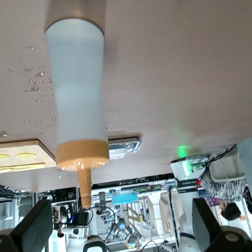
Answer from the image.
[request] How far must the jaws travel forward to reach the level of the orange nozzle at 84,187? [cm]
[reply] Still 7.3 cm.
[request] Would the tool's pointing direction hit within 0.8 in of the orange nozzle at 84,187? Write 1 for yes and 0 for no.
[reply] 0
